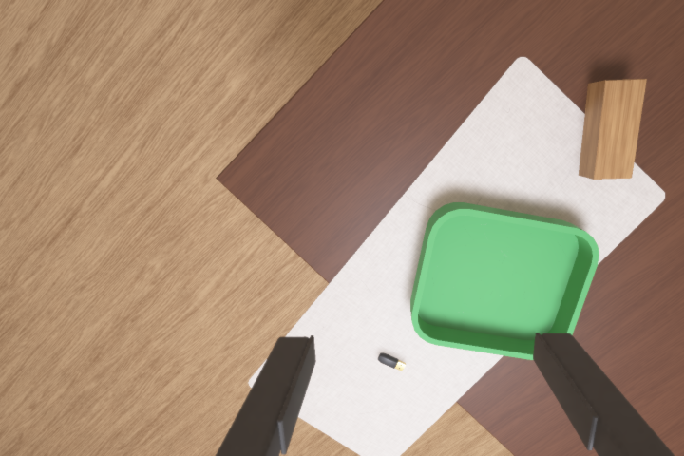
gripper advance to level with the plug	31.6cm
gripper advance to level with the block	29.0cm
gripper advance to level with the tray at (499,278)	32.3cm
gripper advance to level with the point at (561,196)	32.6cm
gripper advance to level with the point at (435,397)	32.6cm
gripper advance to level with the point at (443,279)	32.3cm
